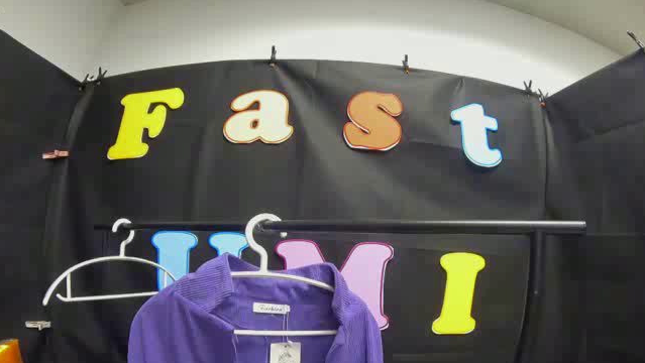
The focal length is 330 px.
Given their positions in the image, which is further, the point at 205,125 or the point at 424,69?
the point at 424,69

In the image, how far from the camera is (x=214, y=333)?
1.152 ft

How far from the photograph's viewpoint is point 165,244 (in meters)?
0.891

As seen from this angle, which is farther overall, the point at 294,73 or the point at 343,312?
the point at 294,73

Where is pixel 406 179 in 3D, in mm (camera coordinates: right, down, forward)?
(265, -11, 1009)

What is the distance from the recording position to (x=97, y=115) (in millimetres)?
1011

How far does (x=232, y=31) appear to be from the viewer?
1295 mm

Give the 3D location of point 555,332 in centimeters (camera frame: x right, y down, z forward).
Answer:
(83.9, 55.2, 80.6)

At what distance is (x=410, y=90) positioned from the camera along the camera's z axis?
111.0 centimetres

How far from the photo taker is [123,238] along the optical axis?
607 mm

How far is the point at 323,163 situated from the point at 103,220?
776mm

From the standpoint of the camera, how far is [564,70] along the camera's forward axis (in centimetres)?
139.7

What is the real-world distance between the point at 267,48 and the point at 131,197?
85.2 cm

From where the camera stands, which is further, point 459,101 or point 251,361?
point 459,101

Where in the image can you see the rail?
[421,226]

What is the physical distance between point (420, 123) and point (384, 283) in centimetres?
61.6

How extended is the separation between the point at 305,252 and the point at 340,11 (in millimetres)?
1296

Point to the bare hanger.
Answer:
(107, 276)

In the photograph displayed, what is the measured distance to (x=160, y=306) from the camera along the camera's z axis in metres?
0.364
